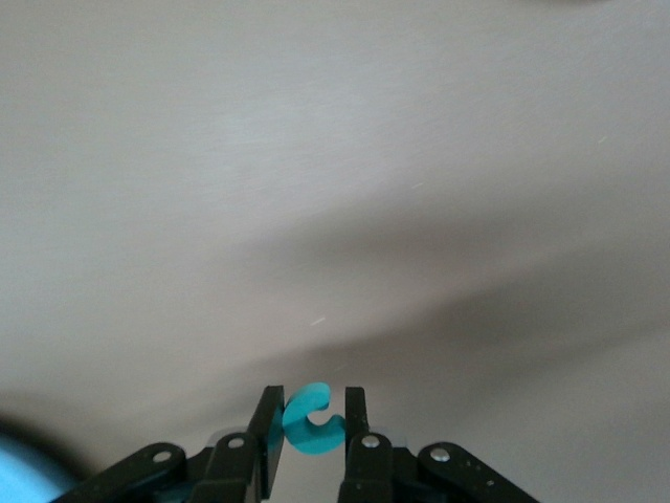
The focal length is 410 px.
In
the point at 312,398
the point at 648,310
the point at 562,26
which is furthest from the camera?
the point at 648,310

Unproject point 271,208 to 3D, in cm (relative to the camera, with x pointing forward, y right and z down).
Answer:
(20.7, -3.4, -2.5)

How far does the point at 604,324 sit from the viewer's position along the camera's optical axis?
21.1cm

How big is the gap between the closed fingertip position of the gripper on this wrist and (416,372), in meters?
0.077

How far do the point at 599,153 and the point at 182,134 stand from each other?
205 mm

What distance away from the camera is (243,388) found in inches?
8.95

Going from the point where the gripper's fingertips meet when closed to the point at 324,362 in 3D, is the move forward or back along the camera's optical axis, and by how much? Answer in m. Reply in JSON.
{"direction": "forward", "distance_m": 0.058}

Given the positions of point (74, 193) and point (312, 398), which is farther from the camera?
point (74, 193)

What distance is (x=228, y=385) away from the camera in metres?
0.227

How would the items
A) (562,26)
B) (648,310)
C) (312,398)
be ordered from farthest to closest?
(648,310) > (562,26) > (312,398)

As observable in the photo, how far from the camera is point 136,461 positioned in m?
0.107

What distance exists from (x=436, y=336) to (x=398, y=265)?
4.4 centimetres

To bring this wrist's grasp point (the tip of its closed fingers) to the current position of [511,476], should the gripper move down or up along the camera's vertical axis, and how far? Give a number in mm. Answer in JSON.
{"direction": "down", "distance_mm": 64}

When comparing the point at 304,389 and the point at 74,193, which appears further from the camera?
the point at 74,193

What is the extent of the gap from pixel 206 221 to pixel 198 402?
4.10 inches

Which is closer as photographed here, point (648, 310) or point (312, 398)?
point (312, 398)

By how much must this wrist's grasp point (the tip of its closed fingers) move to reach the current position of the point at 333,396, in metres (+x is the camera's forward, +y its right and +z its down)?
(0.061, 0.008, 0.016)

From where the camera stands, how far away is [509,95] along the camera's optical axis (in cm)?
19.2

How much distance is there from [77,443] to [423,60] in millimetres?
286

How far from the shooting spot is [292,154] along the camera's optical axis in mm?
202

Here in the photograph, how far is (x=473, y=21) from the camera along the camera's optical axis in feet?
0.612

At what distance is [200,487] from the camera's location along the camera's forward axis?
0.090 m

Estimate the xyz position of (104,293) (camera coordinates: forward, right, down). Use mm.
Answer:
(220, -128, 21)

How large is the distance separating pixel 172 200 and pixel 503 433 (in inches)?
8.66

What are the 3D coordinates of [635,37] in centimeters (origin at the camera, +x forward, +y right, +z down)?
(18.5, 13.6, -10.0)

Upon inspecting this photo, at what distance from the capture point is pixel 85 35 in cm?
19.5

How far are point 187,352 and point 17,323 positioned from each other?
98mm
